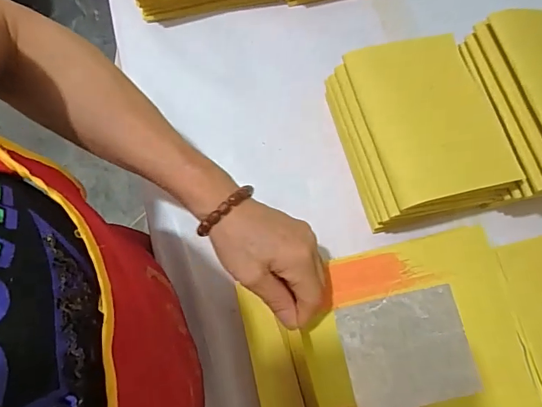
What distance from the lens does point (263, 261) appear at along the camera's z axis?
297 millimetres

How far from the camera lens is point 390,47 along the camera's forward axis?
0.41 m

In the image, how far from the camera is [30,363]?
144 mm

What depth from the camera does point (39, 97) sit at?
0.30 metres

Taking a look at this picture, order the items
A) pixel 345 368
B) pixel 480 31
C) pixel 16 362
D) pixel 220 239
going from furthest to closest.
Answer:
1. pixel 480 31
2. pixel 345 368
3. pixel 220 239
4. pixel 16 362

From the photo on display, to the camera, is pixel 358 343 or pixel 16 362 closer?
pixel 16 362

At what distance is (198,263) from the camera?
1.396 feet

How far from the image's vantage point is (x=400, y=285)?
1.233ft

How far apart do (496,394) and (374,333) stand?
11.2 centimetres

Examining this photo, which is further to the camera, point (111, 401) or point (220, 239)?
point (220, 239)

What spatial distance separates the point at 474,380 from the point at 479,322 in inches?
1.98

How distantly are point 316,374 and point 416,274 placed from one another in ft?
0.40

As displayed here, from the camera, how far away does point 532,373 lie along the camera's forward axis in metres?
0.39

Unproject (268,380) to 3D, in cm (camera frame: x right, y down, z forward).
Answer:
(-0.2, 14.5, 35.3)

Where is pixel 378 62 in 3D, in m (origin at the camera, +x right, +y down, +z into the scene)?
(0.101, -0.133, 0.405)

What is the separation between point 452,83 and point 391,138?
7.9 cm

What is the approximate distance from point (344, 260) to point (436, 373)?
119 mm

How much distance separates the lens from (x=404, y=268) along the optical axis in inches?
14.93

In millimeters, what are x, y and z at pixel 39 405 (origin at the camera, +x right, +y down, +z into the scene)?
(-77, 67, 143)

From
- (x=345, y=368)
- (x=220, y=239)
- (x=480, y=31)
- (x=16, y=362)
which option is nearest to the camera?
(x=16, y=362)

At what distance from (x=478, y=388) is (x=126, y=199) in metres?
0.36

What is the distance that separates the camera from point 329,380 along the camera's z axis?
1.157 ft

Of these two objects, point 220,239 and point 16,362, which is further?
point 220,239
